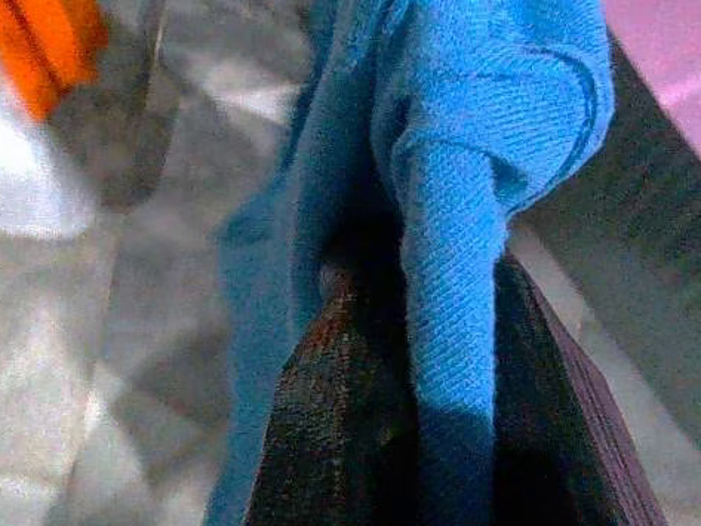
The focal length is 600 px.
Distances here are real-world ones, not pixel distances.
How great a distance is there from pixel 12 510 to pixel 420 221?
2.533 feet

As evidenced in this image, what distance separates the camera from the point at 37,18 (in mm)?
591

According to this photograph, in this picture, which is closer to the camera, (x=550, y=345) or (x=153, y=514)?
(x=550, y=345)

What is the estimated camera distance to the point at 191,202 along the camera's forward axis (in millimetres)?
860

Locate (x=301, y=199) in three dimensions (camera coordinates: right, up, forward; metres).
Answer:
(-0.008, 0.010, 0.094)

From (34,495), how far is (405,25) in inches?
30.08

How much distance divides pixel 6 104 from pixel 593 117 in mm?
691

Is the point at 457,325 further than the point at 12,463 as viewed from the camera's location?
No

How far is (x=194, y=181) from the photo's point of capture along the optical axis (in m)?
0.87

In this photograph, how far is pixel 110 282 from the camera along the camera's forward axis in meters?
0.80

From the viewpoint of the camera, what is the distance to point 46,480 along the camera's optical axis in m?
0.69

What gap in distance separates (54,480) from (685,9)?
78.0 cm

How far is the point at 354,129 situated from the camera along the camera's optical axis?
86mm

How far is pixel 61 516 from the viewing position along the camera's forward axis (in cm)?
67.9

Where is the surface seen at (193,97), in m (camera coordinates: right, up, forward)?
(-0.247, 0.261, 0.940)

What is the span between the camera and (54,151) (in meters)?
0.71

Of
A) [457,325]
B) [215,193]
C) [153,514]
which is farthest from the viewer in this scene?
[215,193]

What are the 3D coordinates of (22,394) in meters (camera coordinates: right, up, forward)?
(-0.391, -0.157, 0.736)

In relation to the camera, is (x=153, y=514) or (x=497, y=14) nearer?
(x=497, y=14)

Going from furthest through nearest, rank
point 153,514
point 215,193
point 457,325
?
1. point 215,193
2. point 153,514
3. point 457,325

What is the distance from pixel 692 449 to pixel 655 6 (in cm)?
53.8

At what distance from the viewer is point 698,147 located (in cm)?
44.1

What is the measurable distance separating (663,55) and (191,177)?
2.096 ft
